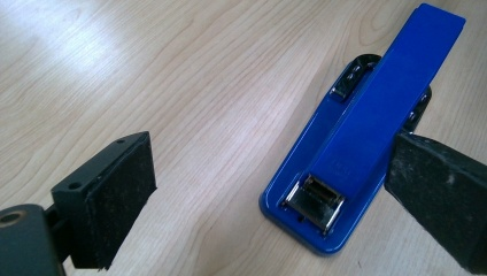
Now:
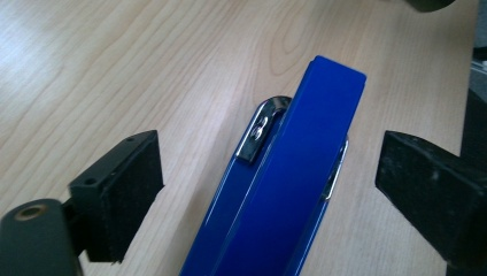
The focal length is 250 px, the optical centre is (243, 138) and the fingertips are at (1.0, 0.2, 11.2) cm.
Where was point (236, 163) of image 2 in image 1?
[330, 98]
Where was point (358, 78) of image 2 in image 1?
[458, 22]
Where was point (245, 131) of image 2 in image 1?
[338, 77]
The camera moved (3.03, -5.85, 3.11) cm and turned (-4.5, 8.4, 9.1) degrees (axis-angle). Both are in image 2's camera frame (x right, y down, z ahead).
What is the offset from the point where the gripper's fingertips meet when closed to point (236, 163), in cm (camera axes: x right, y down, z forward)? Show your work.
In image 1: (330, 98)
Lens distortion: small
Without the rotation = (330, 98) rotated by (4.5, -8.4, -9.1) degrees = (283, 69)
Parallax in y = 69 - 163 = -94 px
Pixels from centre = 69 - 138 = -69 px
Depth = (focal length * move down - pixels from centre * move ahead) / parallax = (250 * (-5.85) - (-69) * 3.11) / (-94) = (-1462.5 - (-214.59)) / (-94) = -1247.91 / (-94) = 13.3 cm
Right of the camera = (x - centre x) * depth / focal length = (236 - 243) * 13.3 / 250 = -0.4 cm
Down from the camera = (y - centre y) * depth / focal length = (163 - 138) * 13.3 / 250 = 1.3 cm
Offset = (right, down, depth) - fingertips = (-0.4, 1.3, 13.3) - (1.0, 0.2, 11.2) = (-1.4, 1.1, 2.1) cm
If I closed now, would that point be between the fingertips? no
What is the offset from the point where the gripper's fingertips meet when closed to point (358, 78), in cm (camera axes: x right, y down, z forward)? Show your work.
In image 1: (458, 22)
Lens distortion: small
Without the rotation = (458, 22) rotated by (4.5, -8.4, -9.1) degrees = (388, -18)
Parallax in y = -18 - 78 = -96 px
Pixels from centre = -18 - 138 = -156 px
Depth = (focal length * move down - pixels from centre * move ahead) / parallax = (250 * (-5.85) - (-156) * 3.11) / (-96) = (-1462.5 - (-485.16)) / (-96) = -977.34 / (-96) = 10.2 cm
Right of the camera = (x - centre x) * depth / focal length = (358 - 243) * 10.2 / 250 = 4.7 cm
Down from the camera = (y - centre y) * depth / focal length = (78 - 138) * 10.2 / 250 = -2.4 cm
Offset = (right, down, depth) - fingertips = (4.7, -2.4, 10.2) - (1.0, 0.2, 11.2) = (3.7, -2.6, -1.0) cm
If I closed now, would that point be between the fingertips? no
